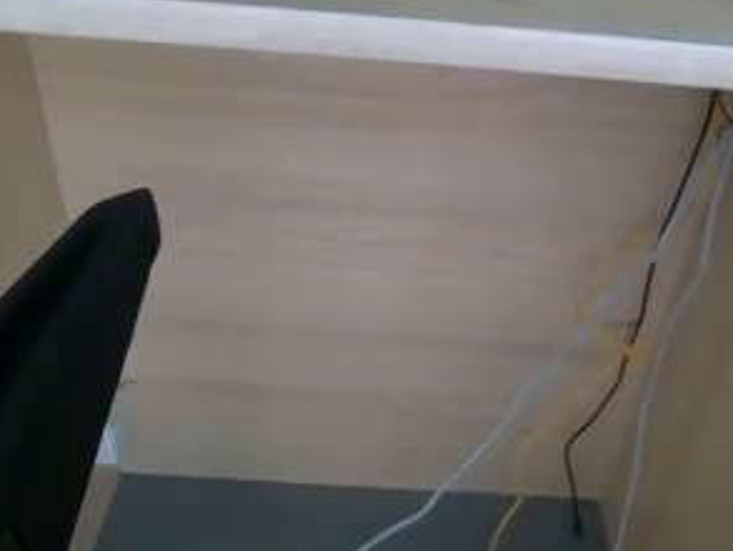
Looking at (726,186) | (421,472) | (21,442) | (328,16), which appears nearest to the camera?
(21,442)

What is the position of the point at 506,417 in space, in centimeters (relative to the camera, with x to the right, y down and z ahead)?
(19.6, 19.2, 109.8)

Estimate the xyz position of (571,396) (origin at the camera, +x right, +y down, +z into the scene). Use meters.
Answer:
(0.273, 0.159, 1.049)

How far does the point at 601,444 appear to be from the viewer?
1089mm

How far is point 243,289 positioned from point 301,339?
4.05 inches

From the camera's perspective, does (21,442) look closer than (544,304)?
Yes

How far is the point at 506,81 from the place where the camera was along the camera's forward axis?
782 mm

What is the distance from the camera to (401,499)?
1.170 m

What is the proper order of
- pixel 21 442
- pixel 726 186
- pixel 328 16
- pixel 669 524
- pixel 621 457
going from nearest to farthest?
pixel 21 442
pixel 328 16
pixel 726 186
pixel 669 524
pixel 621 457

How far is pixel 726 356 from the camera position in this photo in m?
0.781

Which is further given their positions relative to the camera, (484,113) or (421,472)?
(421,472)

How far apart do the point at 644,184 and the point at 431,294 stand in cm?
27.7

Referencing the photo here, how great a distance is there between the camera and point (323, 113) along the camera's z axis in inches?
32.31

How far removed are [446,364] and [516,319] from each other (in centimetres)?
11.8

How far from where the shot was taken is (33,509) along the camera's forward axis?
91mm

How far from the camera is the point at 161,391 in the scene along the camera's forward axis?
1.121m

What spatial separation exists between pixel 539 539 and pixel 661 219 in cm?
50.4

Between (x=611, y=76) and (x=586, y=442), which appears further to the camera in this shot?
(x=586, y=442)

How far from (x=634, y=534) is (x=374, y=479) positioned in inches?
15.11

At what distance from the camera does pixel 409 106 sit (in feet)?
2.646

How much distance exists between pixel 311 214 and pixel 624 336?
405mm

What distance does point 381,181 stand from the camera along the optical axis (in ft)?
2.845

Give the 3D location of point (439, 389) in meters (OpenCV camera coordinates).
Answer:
(0.102, 0.151, 1.075)
